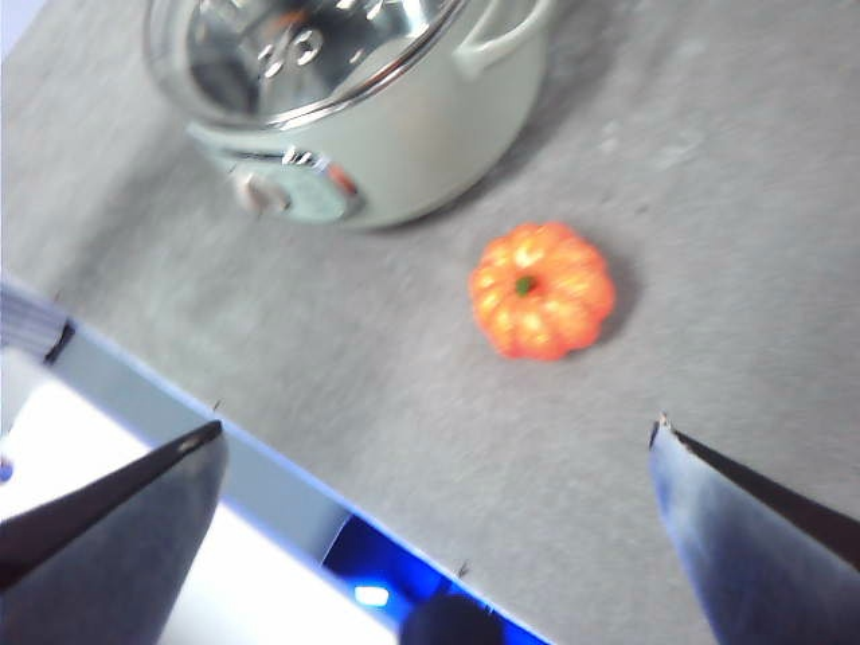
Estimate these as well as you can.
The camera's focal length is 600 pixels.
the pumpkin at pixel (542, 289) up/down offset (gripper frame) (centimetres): 3.3 down
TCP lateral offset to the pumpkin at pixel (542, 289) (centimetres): 5.7 right
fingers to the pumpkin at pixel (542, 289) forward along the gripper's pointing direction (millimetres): 204
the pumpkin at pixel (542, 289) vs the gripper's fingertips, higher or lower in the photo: higher
